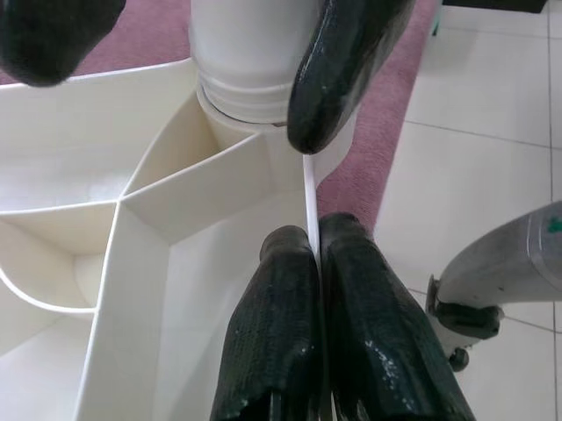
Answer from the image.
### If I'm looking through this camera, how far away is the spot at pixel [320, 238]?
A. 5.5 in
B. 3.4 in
B

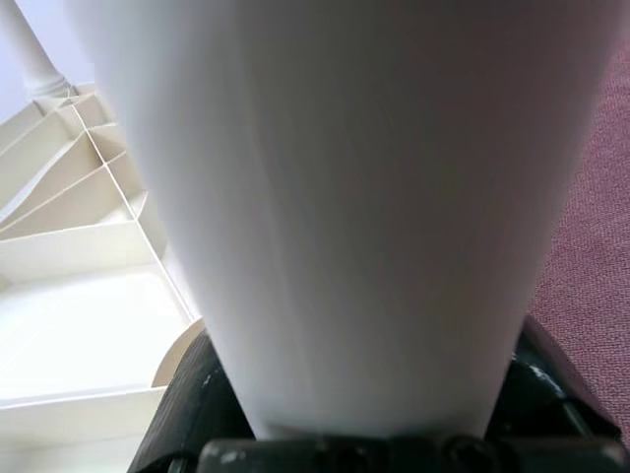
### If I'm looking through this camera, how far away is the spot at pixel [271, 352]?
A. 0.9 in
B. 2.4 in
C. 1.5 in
B

